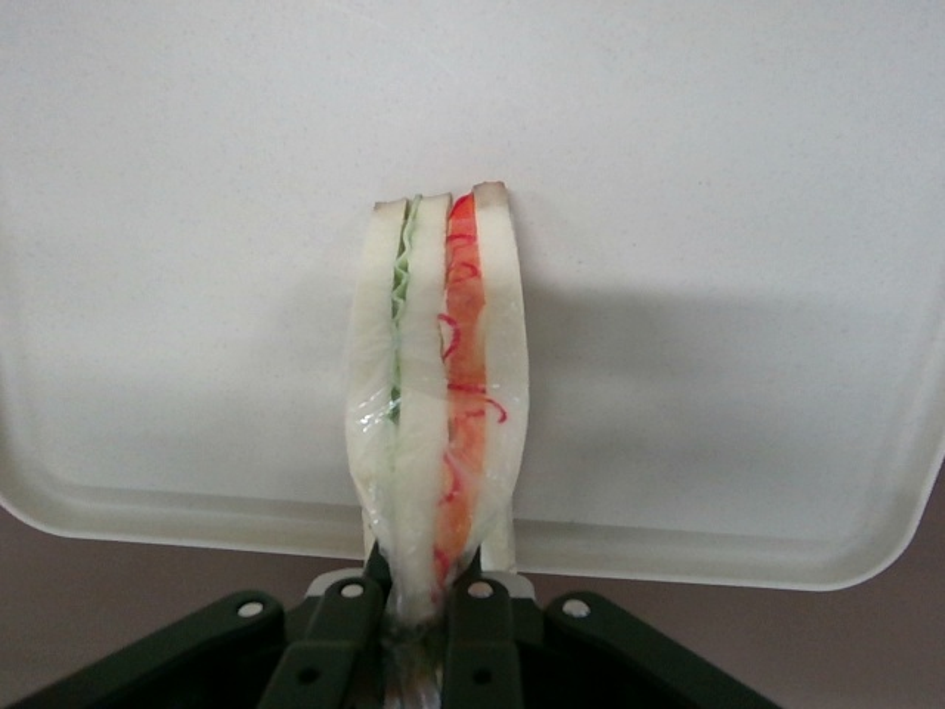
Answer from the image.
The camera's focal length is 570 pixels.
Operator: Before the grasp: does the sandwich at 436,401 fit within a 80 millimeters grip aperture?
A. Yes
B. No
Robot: A
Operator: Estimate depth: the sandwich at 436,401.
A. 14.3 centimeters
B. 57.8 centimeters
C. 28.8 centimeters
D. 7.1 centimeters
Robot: A
